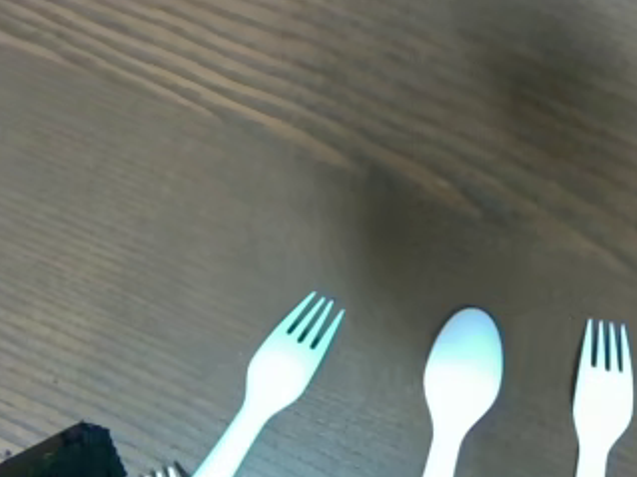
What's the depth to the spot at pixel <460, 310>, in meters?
0.293 meters.
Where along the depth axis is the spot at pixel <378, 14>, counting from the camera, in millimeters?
333 millimeters.
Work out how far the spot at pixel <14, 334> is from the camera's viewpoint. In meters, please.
0.310 meters.
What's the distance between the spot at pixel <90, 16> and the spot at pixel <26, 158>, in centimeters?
7.9 centimeters.
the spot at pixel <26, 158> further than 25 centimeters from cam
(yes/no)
Yes.
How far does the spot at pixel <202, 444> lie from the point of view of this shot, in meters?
0.291 meters.
